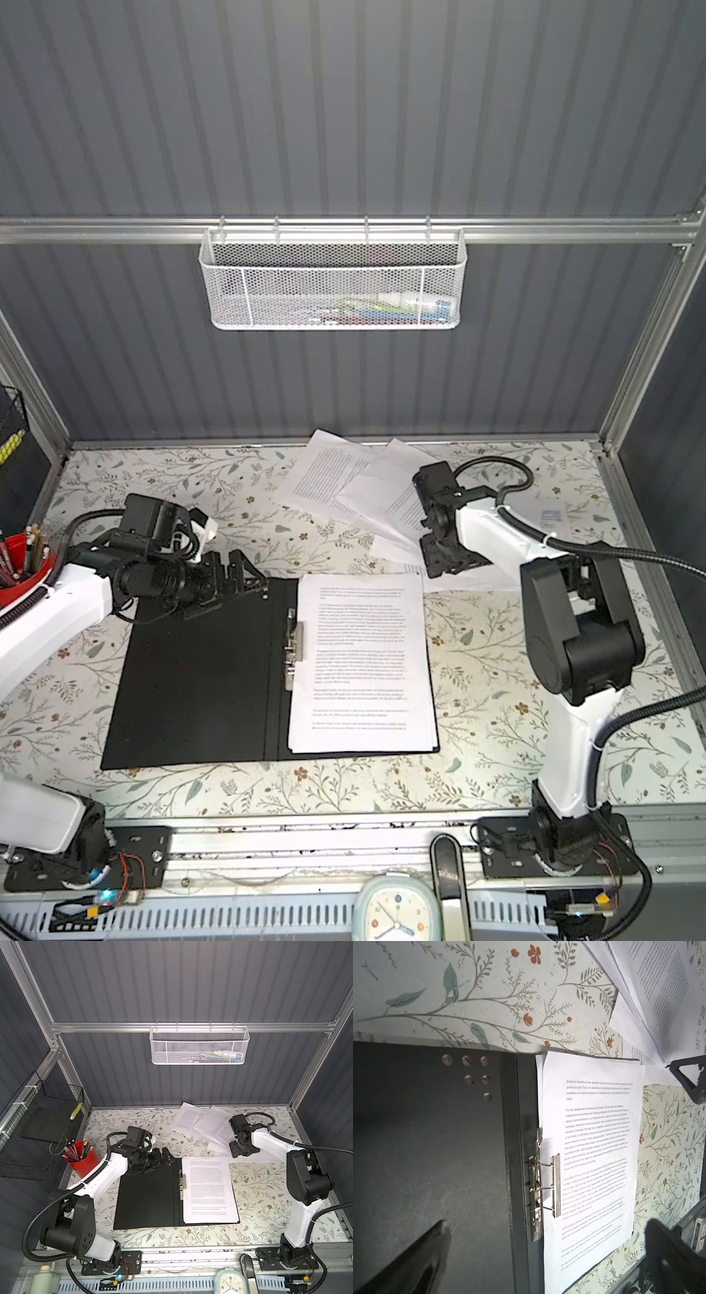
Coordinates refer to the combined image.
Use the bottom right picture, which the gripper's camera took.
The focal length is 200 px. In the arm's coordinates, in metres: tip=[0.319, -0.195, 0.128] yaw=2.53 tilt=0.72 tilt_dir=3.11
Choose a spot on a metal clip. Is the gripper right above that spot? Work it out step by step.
Metal clip: at (557, 1186)
Spot straight below the gripper: (474, 1168)
Offset right in the image ~ 0.082 m
Offset up in the image ~ -0.030 m
Image right, in the arm's axes = (cos(yaw), sin(yaw)) = (cos(2.53), sin(2.53)) = (-0.819, 0.574)
Image up, in the arm's axes = (-sin(yaw), cos(yaw)) = (-0.574, -0.819)
Move = offset right * image right + offset up * image up = 0.082 * (-0.819, 0.574) + (-0.030) * (-0.574, -0.819) = (-0.050, 0.072) m
Target = tip + move = (0.319, -0.195) + (-0.050, 0.072) = (0.269, -0.123) m
Length of the move = sqrt((-0.050)**2 + 0.072**2) = 0.088 m
Lined up (within 0.02 m)? 0.088 >= 0.02, so no
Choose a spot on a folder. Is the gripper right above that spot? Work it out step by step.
Folder: at (386, 1140)
Spot straight below the gripper: (474, 1168)
Offset right in the image ~ -0.061 m
Offset up in the image ~ 0.033 m
Image right, in the arm's axes = (cos(yaw), sin(yaw)) = (cos(2.53), sin(2.53)) = (-0.819, 0.574)
Image up, in the arm's axes = (-sin(yaw), cos(yaw)) = (-0.574, -0.819)
Move = offset right * image right + offset up * image up = -0.061 * (-0.819, 0.574) + 0.033 * (-0.574, -0.819) = (0.031, -0.062) m
Target = tip + move = (0.319, -0.195) + (0.031, -0.062) = (0.350, -0.257) m
Length of the move = sqrt(0.031**2 + (-0.062)**2) = 0.069 m
Lined up (within 0.02 m)? 0.069 >= 0.02, so no
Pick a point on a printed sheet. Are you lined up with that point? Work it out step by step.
Printed sheet: at (594, 1154)
Spot straight below the gripper: (474, 1168)
Offset right in the image ~ 0.167 m
Offset up in the image ~ -0.016 m, ignoring height (the point only appears above the landing spot because of the viewpoint)
Image right, in the arm's axes = (cos(yaw), sin(yaw)) = (cos(2.53), sin(2.53)) = (-0.819, 0.574)
Image up, in the arm's axes = (-sin(yaw), cos(yaw)) = (-0.574, -0.819)
Move = offset right * image right + offset up * image up = 0.167 * (-0.819, 0.574) + (-0.016) * (-0.574, -0.819) = (-0.128, 0.109) m
Target = tip + move = (0.319, -0.195) + (-0.128, 0.109) = (0.191, -0.086) m
Length of the move = sqrt((-0.128)**2 + 0.109**2) = 0.168 m
Lined up (within 0.02 m)? 0.168 >= 0.02, so no
